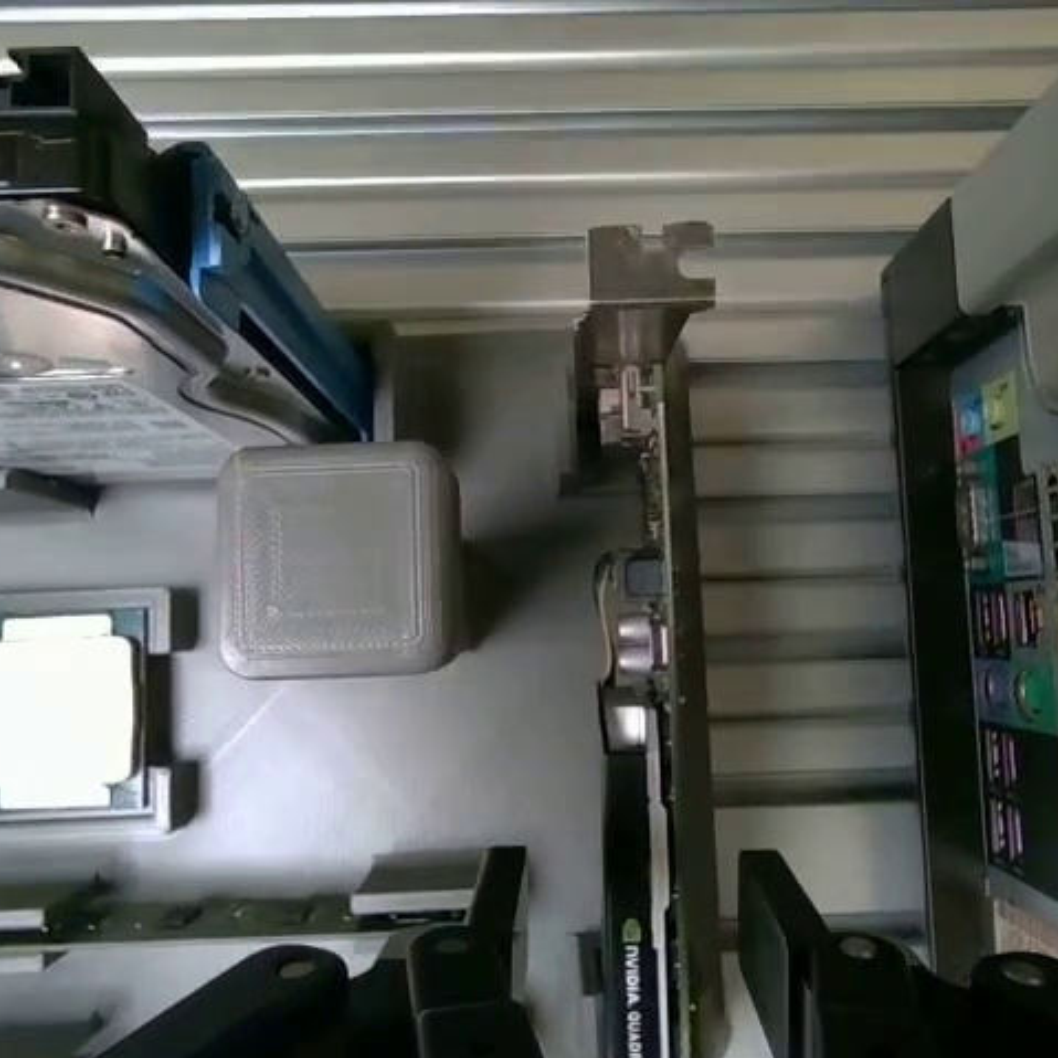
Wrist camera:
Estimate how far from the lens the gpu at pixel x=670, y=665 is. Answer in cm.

16.5 centimetres

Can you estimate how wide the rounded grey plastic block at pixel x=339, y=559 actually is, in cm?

2.9 centimetres

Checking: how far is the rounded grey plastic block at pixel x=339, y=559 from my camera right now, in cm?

10.4 centimetres

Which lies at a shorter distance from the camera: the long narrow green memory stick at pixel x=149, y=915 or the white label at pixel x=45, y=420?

the white label

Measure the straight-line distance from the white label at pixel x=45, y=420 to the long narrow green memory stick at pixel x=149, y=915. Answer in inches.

5.2 inches

